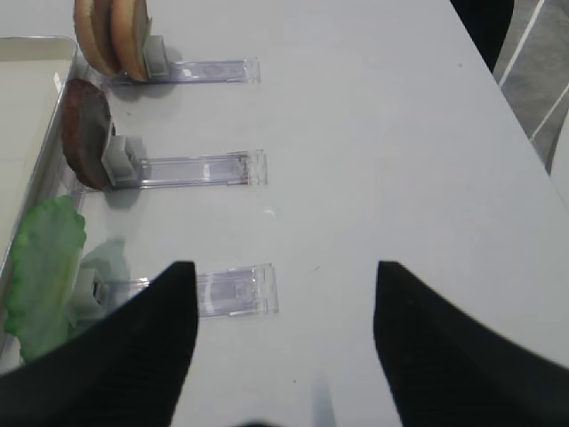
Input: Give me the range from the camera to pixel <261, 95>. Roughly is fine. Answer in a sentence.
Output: From the viewpoint of this photo, pixel <261, 95> is 18 inches away.
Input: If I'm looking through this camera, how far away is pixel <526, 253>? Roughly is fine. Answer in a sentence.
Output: From the look of it, pixel <526, 253> is 14 inches from the camera.
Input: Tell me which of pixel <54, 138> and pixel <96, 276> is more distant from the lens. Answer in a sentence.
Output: Given pixel <54, 138> and pixel <96, 276>, the farther one from the lens is pixel <54, 138>.
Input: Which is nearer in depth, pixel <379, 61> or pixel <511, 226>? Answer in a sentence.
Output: In the depth comparison of pixel <379, 61> and pixel <511, 226>, the closer one is pixel <511, 226>.
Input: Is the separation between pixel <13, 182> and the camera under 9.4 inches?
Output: No
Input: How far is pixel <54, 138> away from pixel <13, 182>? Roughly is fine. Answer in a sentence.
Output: Going straight from pixel <54, 138> to pixel <13, 182> covers 2 inches.
